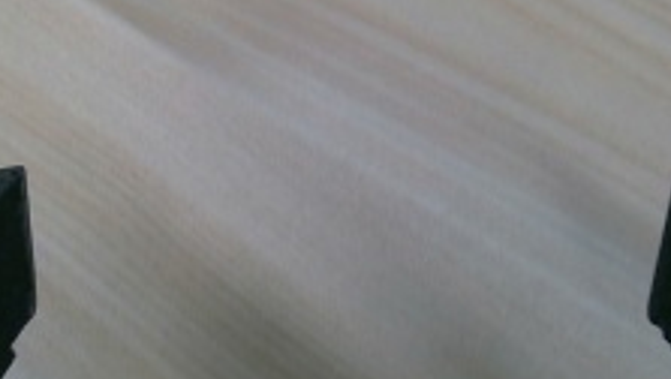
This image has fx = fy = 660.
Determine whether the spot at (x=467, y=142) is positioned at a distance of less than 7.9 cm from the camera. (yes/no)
no
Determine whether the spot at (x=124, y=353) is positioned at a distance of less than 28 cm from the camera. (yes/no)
yes
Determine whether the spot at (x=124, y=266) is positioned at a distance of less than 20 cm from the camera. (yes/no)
yes
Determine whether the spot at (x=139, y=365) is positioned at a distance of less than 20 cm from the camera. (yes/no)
yes
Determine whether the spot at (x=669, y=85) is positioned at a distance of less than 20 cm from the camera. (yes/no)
yes
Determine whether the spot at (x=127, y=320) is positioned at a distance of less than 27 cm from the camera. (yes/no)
yes
